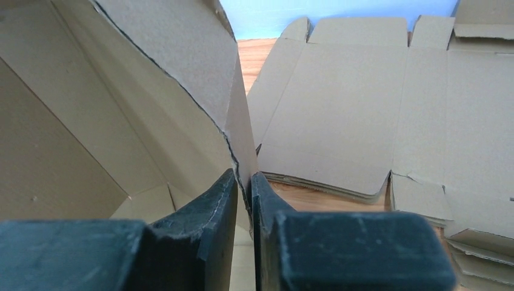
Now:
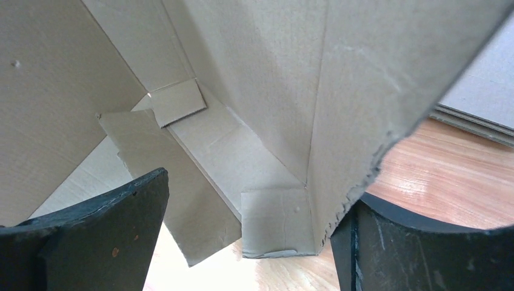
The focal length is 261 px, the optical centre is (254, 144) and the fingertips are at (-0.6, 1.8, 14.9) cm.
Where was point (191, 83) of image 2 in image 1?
[164, 187]
